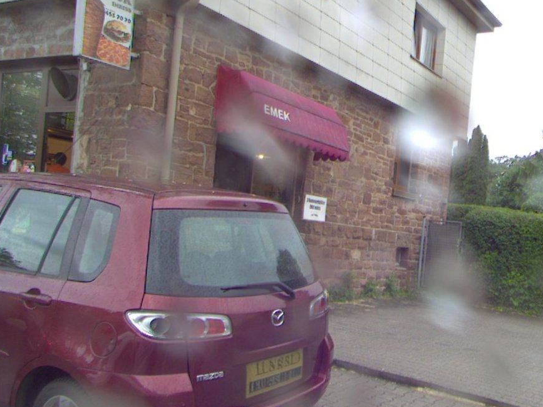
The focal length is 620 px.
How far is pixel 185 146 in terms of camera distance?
336 inches

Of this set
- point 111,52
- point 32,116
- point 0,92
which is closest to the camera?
point 111,52

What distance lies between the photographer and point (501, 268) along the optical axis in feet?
40.3

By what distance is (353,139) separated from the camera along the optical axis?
457 inches

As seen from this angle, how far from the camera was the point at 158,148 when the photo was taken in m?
8.17

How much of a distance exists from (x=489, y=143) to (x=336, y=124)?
31.2m

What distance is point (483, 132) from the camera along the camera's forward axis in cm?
3833

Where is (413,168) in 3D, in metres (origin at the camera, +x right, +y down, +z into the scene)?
(3.23, -0.78, 13.81)

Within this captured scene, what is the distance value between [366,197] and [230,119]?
423 cm

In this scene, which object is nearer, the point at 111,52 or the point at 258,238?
the point at 258,238

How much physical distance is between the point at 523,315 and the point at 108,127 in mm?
8339

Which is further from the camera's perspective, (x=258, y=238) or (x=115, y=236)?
(x=258, y=238)

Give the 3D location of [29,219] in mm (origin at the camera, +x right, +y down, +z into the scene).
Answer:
(-1294, 95, 3724)

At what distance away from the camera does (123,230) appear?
10.3 feet

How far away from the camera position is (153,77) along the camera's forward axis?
8.09 metres

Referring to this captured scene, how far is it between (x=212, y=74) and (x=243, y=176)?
1594 millimetres

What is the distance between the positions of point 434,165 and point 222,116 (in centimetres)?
716

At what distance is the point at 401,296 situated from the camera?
42.2 ft

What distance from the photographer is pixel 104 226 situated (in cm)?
338

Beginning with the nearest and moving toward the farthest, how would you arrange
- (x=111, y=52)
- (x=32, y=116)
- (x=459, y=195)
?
(x=111, y=52), (x=32, y=116), (x=459, y=195)

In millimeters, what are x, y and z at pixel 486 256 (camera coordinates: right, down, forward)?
(4549, 1066, 12504)

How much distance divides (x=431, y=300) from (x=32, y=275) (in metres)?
10.6

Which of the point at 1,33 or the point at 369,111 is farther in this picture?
the point at 369,111
